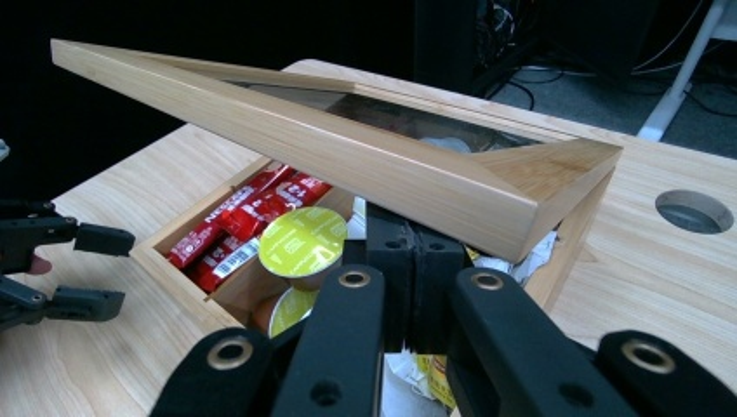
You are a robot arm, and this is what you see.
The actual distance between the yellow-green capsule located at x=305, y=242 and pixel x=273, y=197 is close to 5 cm.
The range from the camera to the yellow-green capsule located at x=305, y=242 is 22 cm.
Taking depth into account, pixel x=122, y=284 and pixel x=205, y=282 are 16 cm apart.
